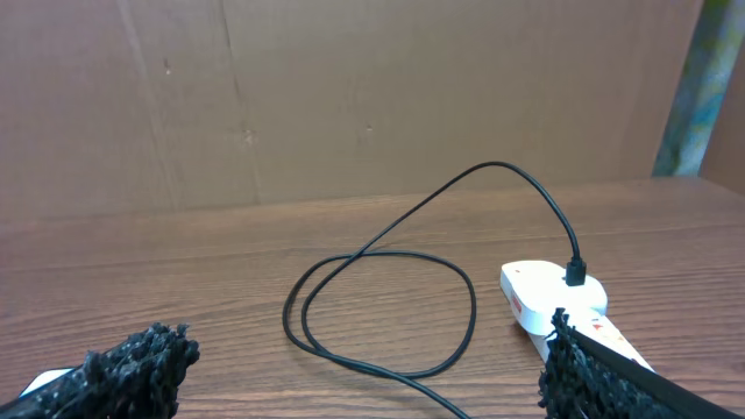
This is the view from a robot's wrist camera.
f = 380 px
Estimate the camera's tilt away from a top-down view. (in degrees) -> about 64 degrees
